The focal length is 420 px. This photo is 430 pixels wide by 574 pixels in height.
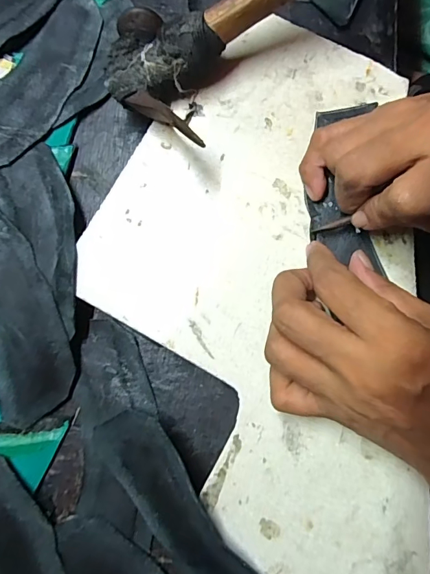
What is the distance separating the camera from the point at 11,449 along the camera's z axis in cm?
26.3

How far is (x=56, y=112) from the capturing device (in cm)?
27.3

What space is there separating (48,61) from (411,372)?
29.0 cm

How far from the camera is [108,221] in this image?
25.6 cm

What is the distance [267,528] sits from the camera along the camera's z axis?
0.782ft

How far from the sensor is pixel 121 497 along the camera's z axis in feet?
0.86

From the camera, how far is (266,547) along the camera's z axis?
0.24 meters

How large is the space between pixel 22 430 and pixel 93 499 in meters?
0.06

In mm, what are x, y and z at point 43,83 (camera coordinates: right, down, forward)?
(-116, -139, 273)

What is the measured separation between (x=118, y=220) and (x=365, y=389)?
0.17 metres

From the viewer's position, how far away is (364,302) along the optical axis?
18.8 cm

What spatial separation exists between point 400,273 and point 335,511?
133 mm

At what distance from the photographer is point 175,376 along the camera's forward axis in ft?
0.89

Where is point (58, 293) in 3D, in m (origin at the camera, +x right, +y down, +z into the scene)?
(-0.092, 0.002, 0.254)

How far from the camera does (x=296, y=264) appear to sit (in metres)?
0.24

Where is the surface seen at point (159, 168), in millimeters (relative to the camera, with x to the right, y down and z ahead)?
(-34, -75, 255)

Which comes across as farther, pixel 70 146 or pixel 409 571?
pixel 70 146

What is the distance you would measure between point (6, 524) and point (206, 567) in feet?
0.38

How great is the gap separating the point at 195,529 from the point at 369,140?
22.0 cm

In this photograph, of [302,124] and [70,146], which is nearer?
[302,124]
